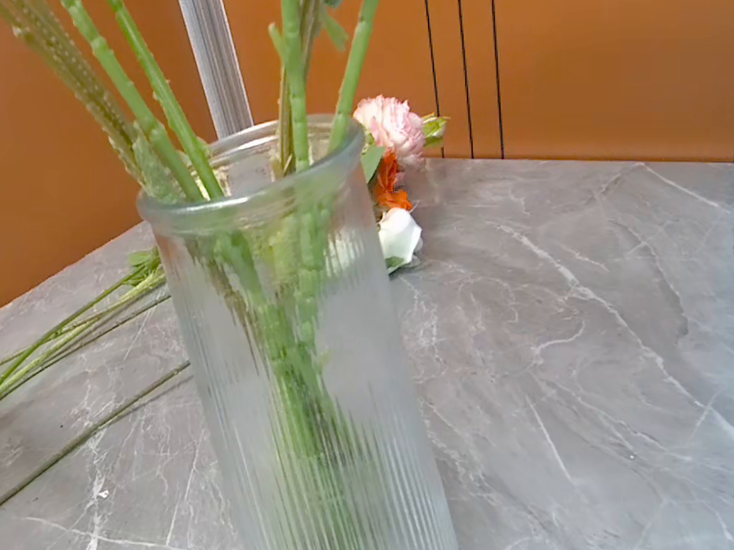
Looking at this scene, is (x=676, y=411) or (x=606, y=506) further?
(x=676, y=411)

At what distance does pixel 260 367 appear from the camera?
178 millimetres

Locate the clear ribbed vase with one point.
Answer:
(309, 432)

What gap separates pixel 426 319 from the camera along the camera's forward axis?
470mm

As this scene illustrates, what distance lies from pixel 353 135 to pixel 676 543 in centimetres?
22.3

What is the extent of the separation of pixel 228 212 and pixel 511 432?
24.9 cm

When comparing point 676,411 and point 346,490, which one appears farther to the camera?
point 676,411

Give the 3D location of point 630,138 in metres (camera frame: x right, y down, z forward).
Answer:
(0.230, -0.112, 0.670)

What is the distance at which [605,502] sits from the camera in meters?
0.314

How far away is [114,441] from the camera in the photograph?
407mm

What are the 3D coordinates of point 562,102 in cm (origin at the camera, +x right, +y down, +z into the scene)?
(17.6, -15.1, 69.1)

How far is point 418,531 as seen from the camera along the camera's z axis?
22.0 centimetres

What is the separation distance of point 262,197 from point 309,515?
100mm

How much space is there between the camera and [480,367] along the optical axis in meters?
0.413

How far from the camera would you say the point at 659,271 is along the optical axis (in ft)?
1.542

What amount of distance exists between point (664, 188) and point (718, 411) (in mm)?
254

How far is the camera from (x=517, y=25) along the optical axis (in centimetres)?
68.3

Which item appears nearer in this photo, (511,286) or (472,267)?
(511,286)
